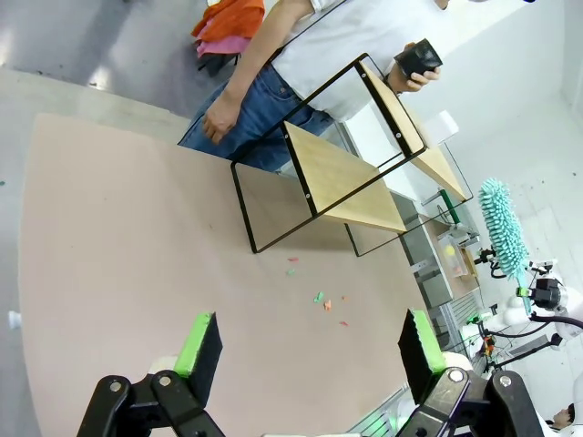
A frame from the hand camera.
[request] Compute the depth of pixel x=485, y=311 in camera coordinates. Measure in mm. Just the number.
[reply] 2571
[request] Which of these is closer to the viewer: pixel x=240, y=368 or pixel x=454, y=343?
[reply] pixel x=240, y=368
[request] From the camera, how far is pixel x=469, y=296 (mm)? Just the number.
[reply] 2490
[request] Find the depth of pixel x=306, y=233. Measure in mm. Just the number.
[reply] 778
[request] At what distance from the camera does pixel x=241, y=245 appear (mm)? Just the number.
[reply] 605
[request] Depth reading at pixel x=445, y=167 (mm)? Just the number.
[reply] 631
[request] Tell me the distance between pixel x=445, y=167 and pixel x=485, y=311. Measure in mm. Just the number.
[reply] 2584
